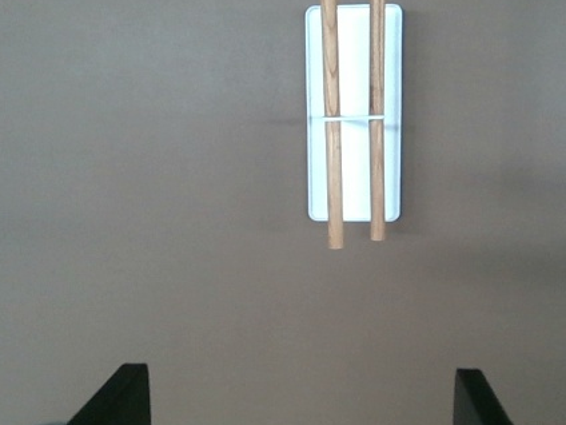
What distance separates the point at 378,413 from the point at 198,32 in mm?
510

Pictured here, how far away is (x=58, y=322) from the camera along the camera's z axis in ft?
2.287

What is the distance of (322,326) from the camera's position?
2.099 feet

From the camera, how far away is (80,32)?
0.619 m

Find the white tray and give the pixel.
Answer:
(354, 112)

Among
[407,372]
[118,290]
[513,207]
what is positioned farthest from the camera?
[118,290]

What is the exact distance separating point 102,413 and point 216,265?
518 mm

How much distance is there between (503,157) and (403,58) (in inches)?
6.28

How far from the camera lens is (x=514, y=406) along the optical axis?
0.618 meters

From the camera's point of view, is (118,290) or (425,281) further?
(118,290)

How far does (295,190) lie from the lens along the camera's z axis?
2.010 ft

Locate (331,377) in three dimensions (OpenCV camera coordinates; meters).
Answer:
(0.062, 0.207, 0.651)

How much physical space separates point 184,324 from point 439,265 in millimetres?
325

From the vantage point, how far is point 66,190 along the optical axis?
2.164ft

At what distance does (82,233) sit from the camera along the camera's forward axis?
66.7 cm

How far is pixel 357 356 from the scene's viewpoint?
640 mm

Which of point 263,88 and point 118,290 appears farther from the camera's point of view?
point 118,290

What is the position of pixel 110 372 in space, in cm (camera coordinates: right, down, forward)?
(-22.2, 20.7, 69.9)
